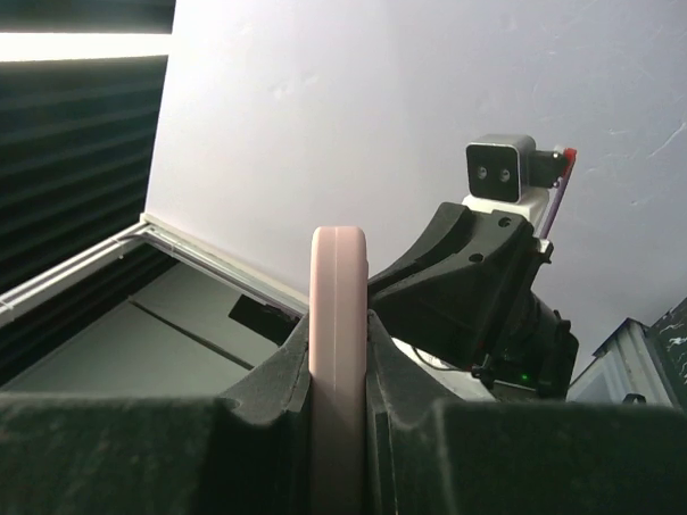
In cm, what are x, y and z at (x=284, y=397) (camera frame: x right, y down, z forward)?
(-1.0, 2.5, 7.8)

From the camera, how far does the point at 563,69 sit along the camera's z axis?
0.621 metres

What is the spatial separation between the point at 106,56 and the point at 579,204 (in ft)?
7.425

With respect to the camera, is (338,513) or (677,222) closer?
(338,513)

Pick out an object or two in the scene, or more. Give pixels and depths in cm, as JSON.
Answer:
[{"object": "case", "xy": [340, 290], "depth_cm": 9.4}]

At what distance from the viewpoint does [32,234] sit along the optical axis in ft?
7.583

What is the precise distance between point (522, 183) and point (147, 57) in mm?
2747

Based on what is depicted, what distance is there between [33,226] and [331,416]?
9.084ft

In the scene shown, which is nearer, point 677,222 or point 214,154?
point 677,222

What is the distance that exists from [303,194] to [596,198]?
48.9cm

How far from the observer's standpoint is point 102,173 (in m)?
2.587

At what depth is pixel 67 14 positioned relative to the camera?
2016mm

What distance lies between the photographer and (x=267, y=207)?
87.1 cm

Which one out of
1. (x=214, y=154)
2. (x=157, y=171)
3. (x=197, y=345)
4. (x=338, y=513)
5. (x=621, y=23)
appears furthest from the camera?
(x=197, y=345)

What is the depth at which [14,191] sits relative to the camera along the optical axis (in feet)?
6.819

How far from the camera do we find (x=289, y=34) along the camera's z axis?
28.33 inches

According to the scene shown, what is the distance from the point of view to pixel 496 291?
10.33 inches

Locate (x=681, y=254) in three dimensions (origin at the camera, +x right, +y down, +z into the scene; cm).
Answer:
(51.6, -0.5, 67.0)
